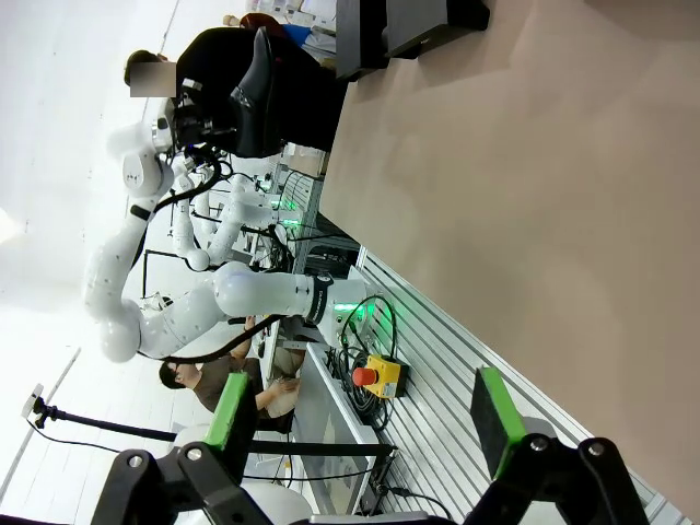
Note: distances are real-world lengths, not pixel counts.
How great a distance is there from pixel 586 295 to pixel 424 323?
501 millimetres

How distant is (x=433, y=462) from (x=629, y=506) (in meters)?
0.65

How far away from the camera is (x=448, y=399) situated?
2.121 ft

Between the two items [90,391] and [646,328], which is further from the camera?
[90,391]

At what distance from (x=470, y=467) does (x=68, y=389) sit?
3.45 m

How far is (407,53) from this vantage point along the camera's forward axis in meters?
0.63

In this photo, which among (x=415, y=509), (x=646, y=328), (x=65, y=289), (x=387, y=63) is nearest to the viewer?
(x=646, y=328)

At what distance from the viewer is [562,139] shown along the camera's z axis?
32.1 cm

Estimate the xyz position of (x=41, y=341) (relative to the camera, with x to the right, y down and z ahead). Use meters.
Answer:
(-3.139, 0.721, 3.087)

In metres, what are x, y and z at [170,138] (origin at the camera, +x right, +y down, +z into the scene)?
(-0.381, -0.278, 0.742)

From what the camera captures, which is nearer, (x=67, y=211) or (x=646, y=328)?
(x=646, y=328)

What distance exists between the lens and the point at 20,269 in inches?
148.45

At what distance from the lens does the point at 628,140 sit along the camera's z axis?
24.8 cm

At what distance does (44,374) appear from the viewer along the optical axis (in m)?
2.71

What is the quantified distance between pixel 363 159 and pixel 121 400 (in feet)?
10.14

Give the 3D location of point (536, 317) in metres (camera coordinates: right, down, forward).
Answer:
(0.167, 0.042, 0.328)

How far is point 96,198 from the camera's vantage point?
13.101 feet

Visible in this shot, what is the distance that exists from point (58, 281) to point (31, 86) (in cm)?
249.0

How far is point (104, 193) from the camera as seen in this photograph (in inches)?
157.97

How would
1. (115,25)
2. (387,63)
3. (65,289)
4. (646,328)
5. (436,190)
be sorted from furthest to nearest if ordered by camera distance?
1. (65,289)
2. (115,25)
3. (387,63)
4. (436,190)
5. (646,328)

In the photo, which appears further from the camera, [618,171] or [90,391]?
[90,391]

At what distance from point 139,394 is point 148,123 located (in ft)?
9.79

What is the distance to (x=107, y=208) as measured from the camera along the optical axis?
407.5 centimetres
